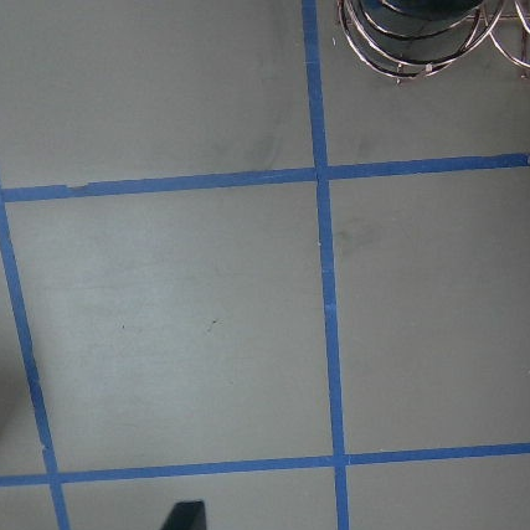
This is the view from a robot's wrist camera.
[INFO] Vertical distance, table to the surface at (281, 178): 0cm
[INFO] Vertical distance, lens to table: 44cm
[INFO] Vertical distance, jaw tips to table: 30cm
